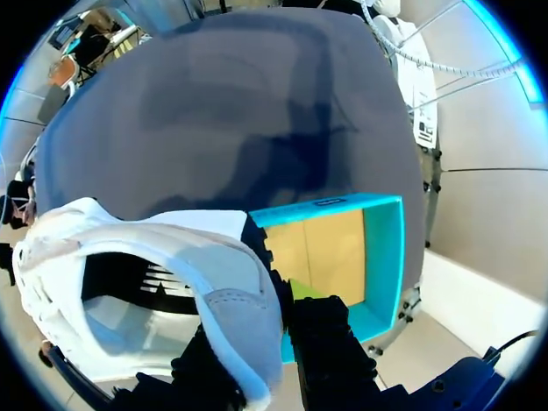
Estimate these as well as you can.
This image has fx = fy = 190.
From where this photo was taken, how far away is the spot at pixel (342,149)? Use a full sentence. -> The spot at pixel (342,149) has a depth from the camera of 0.385 m.
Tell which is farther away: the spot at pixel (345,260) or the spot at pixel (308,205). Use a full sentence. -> Of the spot at pixel (345,260) and the spot at pixel (308,205), the more remote from the camera is the spot at pixel (345,260).
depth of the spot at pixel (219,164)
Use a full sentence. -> From the viewpoint of this photo, the spot at pixel (219,164) is 0.373 m away.
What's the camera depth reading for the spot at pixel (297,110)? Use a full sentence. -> The depth at the spot at pixel (297,110) is 0.373 m.
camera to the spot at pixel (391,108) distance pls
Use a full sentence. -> The spot at pixel (391,108) is at a depth of 0.385 m.
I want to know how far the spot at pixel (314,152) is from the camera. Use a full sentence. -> The spot at pixel (314,152) lies at roughly 0.382 m from the camera.
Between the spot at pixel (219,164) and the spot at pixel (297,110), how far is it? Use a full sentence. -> The distance separating the spot at pixel (297,110) and the spot at pixel (219,164) is roughly 0.208 m.
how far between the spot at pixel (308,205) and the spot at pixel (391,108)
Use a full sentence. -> distance from the spot at pixel (308,205) to the spot at pixel (391,108) is roughly 0.383 m
